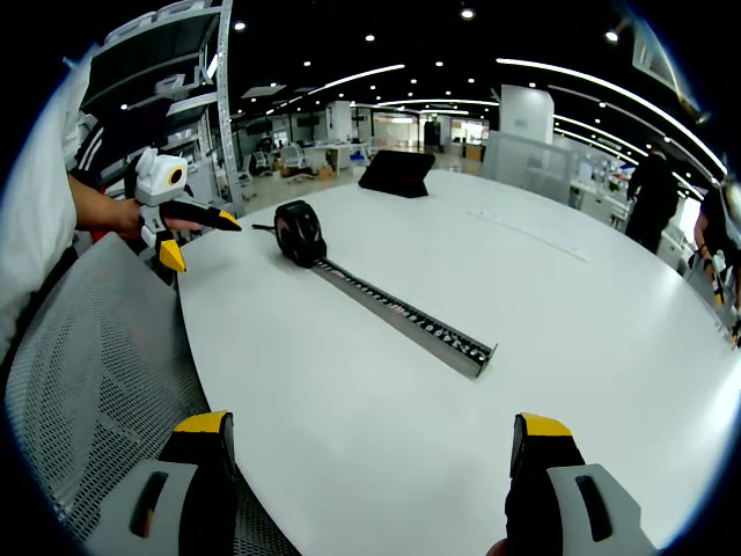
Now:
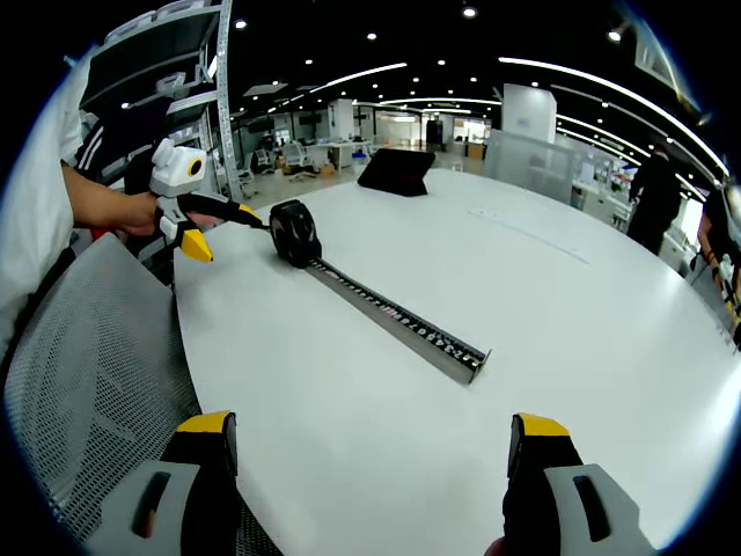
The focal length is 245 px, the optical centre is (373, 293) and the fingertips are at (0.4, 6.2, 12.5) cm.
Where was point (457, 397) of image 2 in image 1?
[461, 395]
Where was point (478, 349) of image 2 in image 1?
[484, 344]
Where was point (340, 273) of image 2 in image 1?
[347, 273]
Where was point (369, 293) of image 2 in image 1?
[376, 291]
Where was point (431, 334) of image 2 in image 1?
[438, 330]
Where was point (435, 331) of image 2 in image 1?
[443, 328]
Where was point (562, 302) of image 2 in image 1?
[562, 300]
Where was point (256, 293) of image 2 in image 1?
[260, 292]
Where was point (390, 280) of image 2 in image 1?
[396, 279]
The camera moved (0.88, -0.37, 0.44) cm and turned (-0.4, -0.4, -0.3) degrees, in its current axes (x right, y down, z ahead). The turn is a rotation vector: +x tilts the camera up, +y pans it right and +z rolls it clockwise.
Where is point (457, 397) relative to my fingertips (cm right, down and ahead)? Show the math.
Same point in image 1: (461, 395)
Lens distortion: too large to triangulate
Depth ≈ 16.8 cm
Right of the camera ≈ 6.4 cm
Down from the camera ≈ 8.0 cm
From the fingertips = (right, down, depth) - fingertips = (6.4, 8.0, 16.8) - (0.4, 6.2, 12.5) = (6.0, 1.8, 4.3) cm
Between the fingers? no
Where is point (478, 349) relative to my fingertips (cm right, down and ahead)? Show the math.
Same point in image 1: (484, 344)
Lens distortion: small
Corrected for the turn = (484, 344) rotated by (0.4, 0.4, 0.3) degrees = (486, 343)
Disparity in x = 486 - 478 = 8 px, too small to triangulate
Depth ≈ 20.3 cm
Right of the camera ≈ 9.4 cm
Down from the camera ≈ 5.1 cm
From the fingertips = (right, down, depth) - fingertips = (9.4, 5.1, 20.3) - (0.4, 6.2, 12.5) = (9.0, -1.1, 7.8) cm
Between the fingers? no
